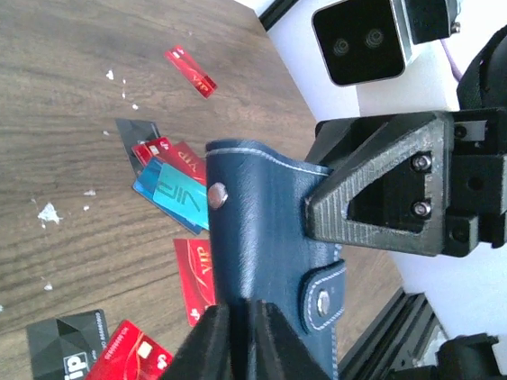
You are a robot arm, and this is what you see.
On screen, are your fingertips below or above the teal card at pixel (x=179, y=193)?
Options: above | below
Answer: below
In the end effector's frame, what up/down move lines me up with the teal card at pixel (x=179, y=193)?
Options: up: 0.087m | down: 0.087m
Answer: down: 0.087m
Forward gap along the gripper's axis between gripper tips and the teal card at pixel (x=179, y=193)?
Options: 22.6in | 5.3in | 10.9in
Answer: 10.9in
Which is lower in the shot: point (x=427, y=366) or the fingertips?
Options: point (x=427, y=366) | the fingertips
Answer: point (x=427, y=366)
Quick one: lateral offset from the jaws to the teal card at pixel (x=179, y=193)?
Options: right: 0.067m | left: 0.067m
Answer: left: 0.067m
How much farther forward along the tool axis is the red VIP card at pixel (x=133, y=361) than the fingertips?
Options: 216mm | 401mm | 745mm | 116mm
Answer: 116mm
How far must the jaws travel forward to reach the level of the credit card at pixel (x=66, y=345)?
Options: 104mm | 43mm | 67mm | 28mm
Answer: 104mm
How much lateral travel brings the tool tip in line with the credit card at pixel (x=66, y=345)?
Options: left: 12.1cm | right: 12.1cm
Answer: left: 12.1cm
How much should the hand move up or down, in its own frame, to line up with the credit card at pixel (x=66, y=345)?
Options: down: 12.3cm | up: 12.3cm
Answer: down: 12.3cm
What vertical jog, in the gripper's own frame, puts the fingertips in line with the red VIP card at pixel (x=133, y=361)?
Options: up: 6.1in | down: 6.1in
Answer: down: 6.1in
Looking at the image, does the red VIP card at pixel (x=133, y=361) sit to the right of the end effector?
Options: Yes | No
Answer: No
